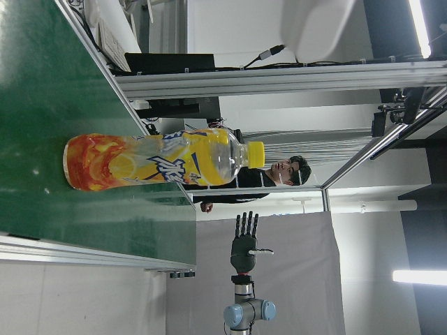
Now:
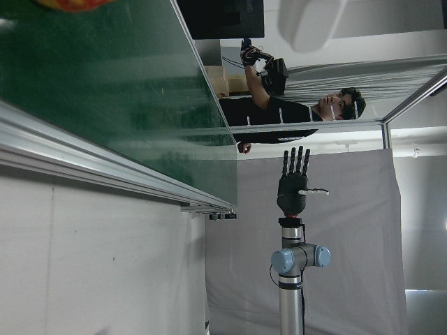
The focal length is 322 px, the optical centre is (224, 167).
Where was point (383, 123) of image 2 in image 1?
[322, 189]
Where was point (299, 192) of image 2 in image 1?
[249, 252]
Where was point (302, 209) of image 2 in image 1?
[252, 267]
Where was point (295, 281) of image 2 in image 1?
[244, 334]
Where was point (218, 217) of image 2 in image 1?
[178, 275]
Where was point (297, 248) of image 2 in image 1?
[247, 303]
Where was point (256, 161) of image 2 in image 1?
[215, 222]
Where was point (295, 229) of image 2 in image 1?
[246, 286]
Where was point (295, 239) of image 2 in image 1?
[246, 294]
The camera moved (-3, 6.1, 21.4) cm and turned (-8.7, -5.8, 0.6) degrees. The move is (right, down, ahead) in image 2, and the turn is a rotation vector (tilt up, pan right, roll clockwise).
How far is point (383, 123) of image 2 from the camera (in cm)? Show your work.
Match in image 1: (322, 189)
Lens distortion: small
Corrected for the turn = (322, 189) rotated by (8.7, 5.8, -0.6) degrees = (359, 139)
Disparity in x = 359 - 383 = -24 px
Pixels from centre = 359 - 224 = 135 px
Depth = (focal length * move right - pixels from centre * move ahead) / disparity = (322 * (-3) - 135 * 21.4) / (-24) = (-966 - 2889) / (-24) = -3855 / (-24) = 160.6 cm
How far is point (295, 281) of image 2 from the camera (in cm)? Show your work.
Match in image 1: (244, 334)
Lens distortion: small
Corrected for the turn = (244, 334) rotated by (8.7, 5.8, -0.6) degrees = (276, 277)
Disparity in x = 276 - 295 = -19 px
Pixels from centre = 276 - 224 = 52 px
Depth = (focal length * move right - pixels from centre * move ahead) / disparity = (322 * (-3) - 52 * 21.4) / (-19) = (-966 - 1112.8) / (-19) = -2078.8 / (-19) = 109.4 cm
